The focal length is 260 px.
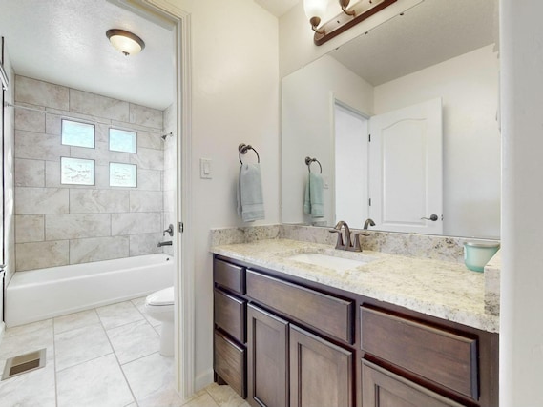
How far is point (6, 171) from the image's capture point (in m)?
2.31

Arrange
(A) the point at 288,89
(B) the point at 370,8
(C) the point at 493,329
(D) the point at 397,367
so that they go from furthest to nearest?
(A) the point at 288,89 → (B) the point at 370,8 → (D) the point at 397,367 → (C) the point at 493,329

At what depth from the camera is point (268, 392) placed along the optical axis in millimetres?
1196

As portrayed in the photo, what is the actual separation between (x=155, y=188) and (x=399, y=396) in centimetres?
379

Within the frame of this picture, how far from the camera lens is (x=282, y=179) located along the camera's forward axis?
6.35 feet

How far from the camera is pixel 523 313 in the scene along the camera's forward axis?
32 cm

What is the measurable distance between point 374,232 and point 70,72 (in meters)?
3.43

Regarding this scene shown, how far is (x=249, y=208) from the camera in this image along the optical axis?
1619 mm

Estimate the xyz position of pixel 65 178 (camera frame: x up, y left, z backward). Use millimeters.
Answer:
(300, 2509, -3105)

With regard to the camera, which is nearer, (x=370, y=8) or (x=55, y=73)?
(x=370, y=8)

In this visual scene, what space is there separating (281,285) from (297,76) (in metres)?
1.47

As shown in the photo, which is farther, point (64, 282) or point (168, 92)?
point (168, 92)

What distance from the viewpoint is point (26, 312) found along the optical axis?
2317mm

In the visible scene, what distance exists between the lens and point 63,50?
7.70 feet

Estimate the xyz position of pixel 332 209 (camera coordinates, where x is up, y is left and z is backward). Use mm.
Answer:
(-38, -399, -1694)

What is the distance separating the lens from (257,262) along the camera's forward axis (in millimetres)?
1228

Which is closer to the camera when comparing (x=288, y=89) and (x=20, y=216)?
(x=288, y=89)

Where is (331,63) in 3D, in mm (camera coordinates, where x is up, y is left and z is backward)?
(910, -389, -1681)

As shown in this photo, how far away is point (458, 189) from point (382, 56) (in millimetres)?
837

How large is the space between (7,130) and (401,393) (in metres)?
3.52

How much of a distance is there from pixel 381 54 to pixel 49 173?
360cm

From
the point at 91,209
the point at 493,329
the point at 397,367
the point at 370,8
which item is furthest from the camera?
the point at 91,209

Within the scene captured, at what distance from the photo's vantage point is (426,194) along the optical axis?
1.29 m
